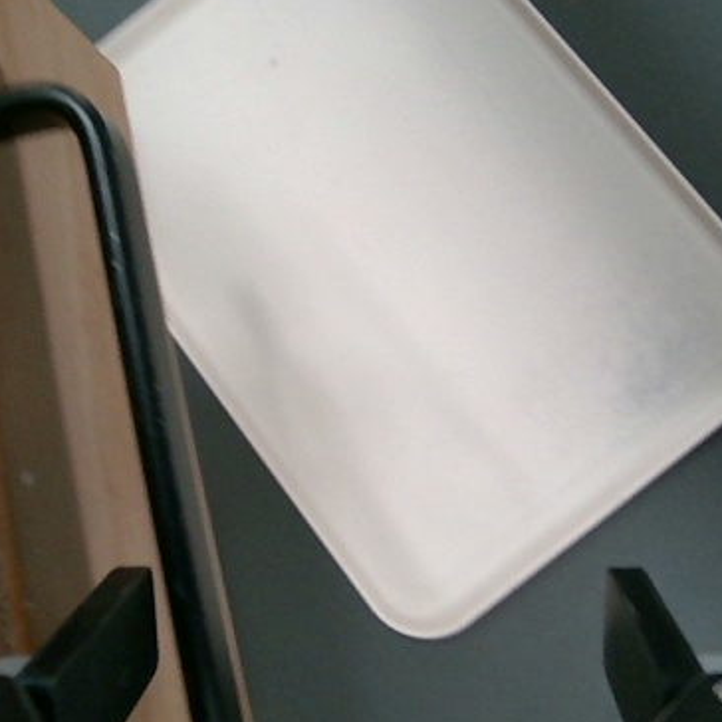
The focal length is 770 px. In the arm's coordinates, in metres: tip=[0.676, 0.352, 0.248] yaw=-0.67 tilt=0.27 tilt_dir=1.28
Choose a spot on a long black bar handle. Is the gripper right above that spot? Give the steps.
Long black bar handle: pixel (2, 114)
Going straight down, the gripper lands at: (456, 475)
Gap right in the picture ≈ -0.084 m
Gap up in the picture ≈ 0.103 m
Picture right, in the arm's axes = (cos(yaw), sin(yaw)) = (cos(-0.67), sin(-0.67)) = (0.784, -0.621)
Picture up, in the arm's axes = (-sin(yaw), cos(yaw)) = (0.621, 0.784)
Move = gap right * picture right + gap up * picture up = -0.084 * (0.784, -0.621) + 0.103 * (0.621, 0.784) = (-0.002, 0.133) m
Target = tip + move = (0.676, 0.352) + (-0.002, 0.133) = (0.674, 0.485) m
Distance to move = sqrt((-0.002)^2 + 0.133^2) = 0.133 m
Lined up (within 0.02 m)? 0.133 >= 0.02, so no
